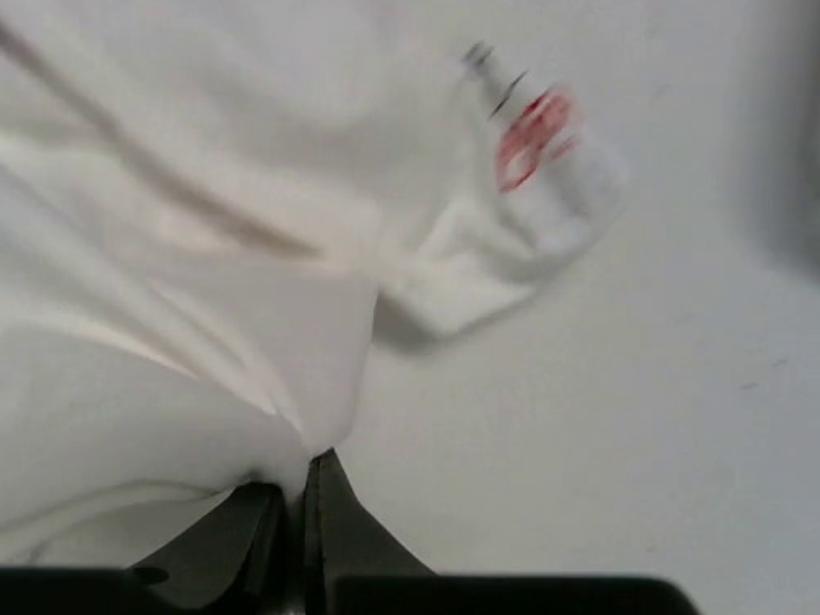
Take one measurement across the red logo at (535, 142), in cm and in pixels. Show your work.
Real span ≈ 2.1 cm
Endpoints: (518, 118), (545, 156)
Span in pixels = √((545 − 518)² + (156 − 118)²) = 47 px
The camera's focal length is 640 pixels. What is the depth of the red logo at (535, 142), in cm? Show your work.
Depth = focal length × real span ÷ span in pixels = 640 × 2.1 ÷ 47 = 28.6 cm
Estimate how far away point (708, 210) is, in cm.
31.3
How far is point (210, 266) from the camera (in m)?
0.238
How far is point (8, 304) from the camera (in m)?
0.200
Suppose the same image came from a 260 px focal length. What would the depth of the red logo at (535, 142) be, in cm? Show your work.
Depth = focal length × real span ÷ span in pixels = 260 × 2.1 ÷ 47 = 11.6 cm
